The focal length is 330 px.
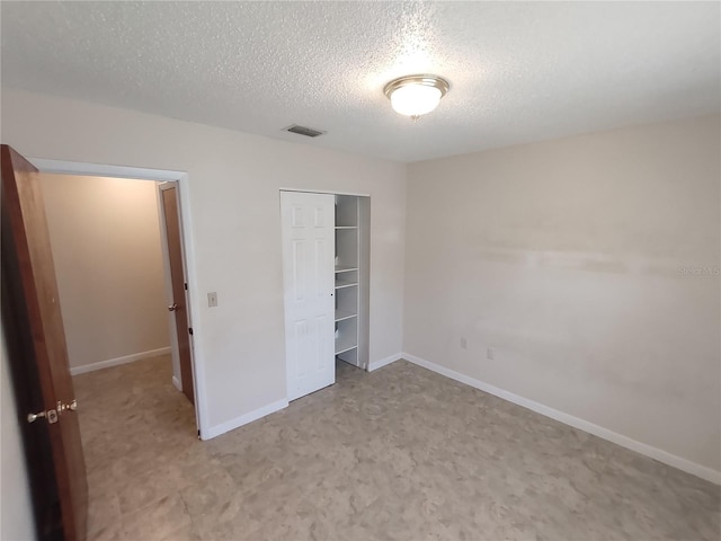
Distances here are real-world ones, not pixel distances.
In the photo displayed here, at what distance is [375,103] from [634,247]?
7.09 ft

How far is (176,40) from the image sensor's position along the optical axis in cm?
128

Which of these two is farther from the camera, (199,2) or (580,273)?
(580,273)

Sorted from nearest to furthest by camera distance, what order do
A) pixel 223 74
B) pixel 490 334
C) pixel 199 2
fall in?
pixel 199 2 → pixel 223 74 → pixel 490 334

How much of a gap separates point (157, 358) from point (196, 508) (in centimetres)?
281

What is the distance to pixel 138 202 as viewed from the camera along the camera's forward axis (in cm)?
406

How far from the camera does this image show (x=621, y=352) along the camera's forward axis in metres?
2.55

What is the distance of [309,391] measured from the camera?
3.43 m

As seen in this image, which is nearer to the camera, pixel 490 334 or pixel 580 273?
pixel 580 273

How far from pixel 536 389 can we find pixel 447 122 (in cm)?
252

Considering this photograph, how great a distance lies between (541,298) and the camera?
296cm

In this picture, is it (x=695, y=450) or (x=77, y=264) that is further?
(x=77, y=264)

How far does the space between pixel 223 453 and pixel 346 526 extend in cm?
115

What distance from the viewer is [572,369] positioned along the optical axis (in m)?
2.83

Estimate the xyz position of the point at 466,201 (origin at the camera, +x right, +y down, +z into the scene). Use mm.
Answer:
(1105, -719, 3400)

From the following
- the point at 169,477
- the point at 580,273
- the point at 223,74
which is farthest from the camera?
the point at 580,273

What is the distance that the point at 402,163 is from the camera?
3863 millimetres

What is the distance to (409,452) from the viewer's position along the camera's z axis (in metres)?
2.54

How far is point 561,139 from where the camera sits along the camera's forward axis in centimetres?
270

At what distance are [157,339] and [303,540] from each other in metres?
3.55

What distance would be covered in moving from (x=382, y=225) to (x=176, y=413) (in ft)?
9.12

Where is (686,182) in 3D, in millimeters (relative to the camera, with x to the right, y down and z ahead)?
(2184, -592, 2193)

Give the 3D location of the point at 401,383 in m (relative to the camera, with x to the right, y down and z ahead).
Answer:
(0.45, 1.25, 3.61)
